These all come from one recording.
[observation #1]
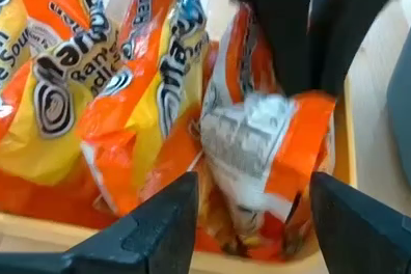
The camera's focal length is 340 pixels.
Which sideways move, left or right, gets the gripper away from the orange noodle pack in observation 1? right
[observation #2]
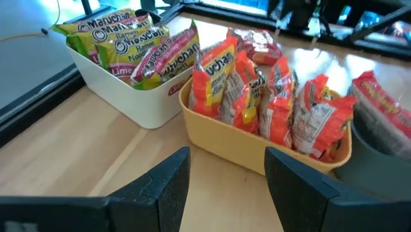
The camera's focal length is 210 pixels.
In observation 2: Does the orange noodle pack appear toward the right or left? right
